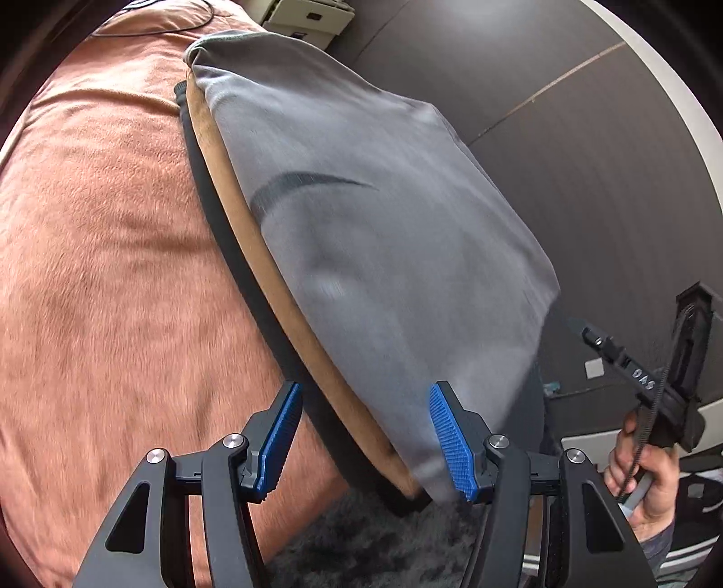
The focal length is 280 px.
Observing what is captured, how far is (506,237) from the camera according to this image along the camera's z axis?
0.198 metres

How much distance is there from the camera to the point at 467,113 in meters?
0.787

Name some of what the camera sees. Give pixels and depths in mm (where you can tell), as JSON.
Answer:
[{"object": "bed", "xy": [99, 271]}, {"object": "grey garment", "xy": [362, 235], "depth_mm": 127}]

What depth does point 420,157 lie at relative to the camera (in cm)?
17.8

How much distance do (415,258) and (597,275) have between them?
105.0cm

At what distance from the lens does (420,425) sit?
0.110 meters

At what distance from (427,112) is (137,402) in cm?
33.2

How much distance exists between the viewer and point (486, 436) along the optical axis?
7.6 cm

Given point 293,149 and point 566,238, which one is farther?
point 566,238

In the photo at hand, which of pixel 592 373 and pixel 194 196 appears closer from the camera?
pixel 194 196

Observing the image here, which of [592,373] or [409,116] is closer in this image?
[409,116]

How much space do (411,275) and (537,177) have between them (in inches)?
38.28

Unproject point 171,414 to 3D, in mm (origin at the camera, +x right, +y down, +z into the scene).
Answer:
(-100, 54, 112)

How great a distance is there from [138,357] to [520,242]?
28.7 centimetres

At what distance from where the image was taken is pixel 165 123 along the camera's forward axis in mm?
152

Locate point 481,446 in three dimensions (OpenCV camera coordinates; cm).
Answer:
(3.6, 4.1, 7.1)

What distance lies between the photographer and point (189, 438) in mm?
113

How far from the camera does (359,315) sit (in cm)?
11.4
